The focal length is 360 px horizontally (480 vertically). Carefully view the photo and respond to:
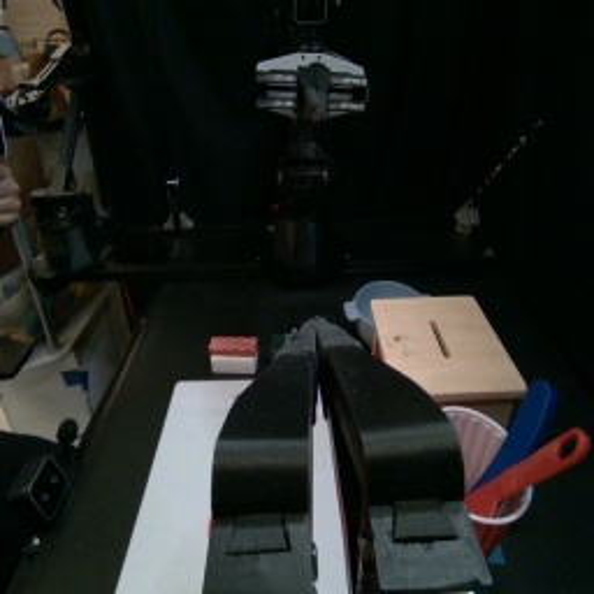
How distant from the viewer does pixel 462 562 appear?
2.58 inches

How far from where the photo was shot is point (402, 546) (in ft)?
0.222

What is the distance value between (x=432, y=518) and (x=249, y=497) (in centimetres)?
3.6

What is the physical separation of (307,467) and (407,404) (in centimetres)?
2.7

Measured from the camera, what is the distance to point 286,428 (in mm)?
78

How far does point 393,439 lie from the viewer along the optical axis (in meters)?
0.074

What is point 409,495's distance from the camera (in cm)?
7.2

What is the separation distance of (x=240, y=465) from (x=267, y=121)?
83.2cm

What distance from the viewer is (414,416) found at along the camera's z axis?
0.079 m

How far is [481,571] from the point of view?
0.213 ft

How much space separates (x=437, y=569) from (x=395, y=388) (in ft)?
0.104

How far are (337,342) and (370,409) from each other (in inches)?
1.35

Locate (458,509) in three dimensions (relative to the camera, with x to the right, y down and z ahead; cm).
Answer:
(3.2, 3.2, 7.2)

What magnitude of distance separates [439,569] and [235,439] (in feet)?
0.139

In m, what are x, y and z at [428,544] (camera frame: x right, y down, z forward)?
(0.025, 0.035, 0.068)

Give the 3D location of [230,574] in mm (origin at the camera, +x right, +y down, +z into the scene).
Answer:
(-12, 38, 65)

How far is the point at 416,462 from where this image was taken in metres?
0.072

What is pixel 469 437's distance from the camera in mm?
350
